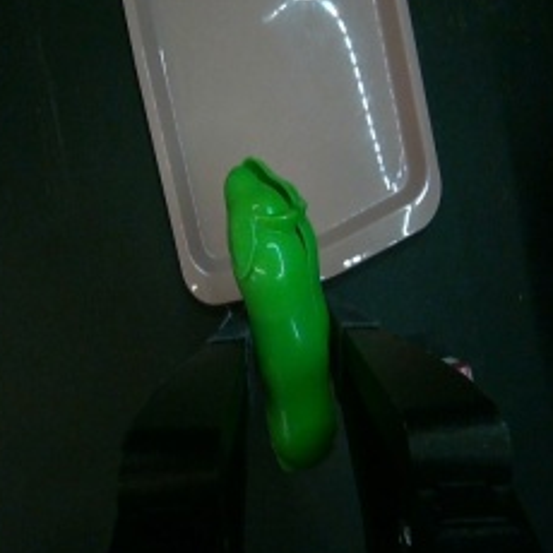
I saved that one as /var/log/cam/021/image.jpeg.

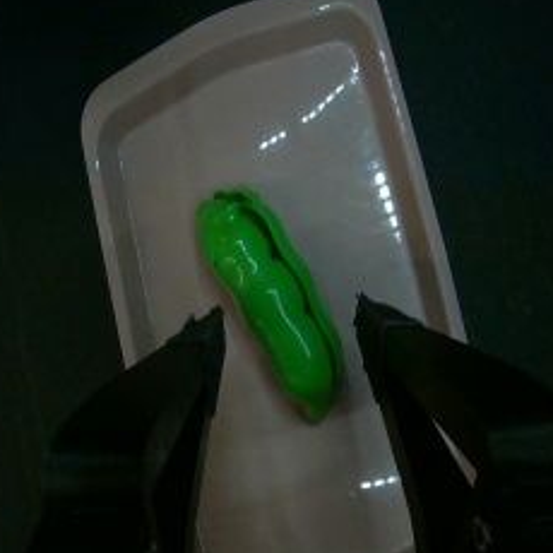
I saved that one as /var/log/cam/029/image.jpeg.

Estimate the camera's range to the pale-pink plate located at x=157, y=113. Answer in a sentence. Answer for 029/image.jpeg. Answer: The depth of the pale-pink plate located at x=157, y=113 is 18.9 centimeters.
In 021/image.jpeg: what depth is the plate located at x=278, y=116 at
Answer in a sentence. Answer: Seen from the camera, the plate located at x=278, y=116 lies at a depth of 21.5 centimeters.
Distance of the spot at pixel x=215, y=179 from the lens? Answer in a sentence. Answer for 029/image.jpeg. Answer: From where the picture was taken, the spot at pixel x=215, y=179 is about 18.6 centimeters away.
